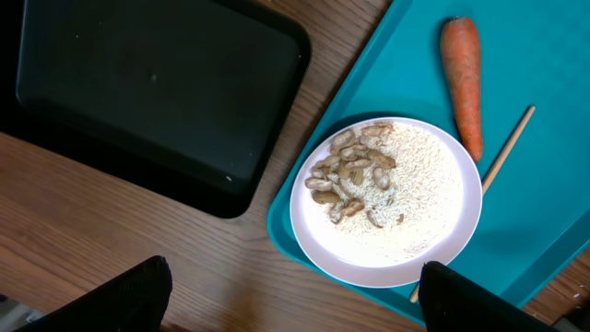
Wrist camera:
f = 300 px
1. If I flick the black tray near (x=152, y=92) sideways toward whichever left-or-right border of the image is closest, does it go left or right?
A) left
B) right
A) left
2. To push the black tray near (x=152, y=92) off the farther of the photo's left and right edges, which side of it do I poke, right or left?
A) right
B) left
B) left
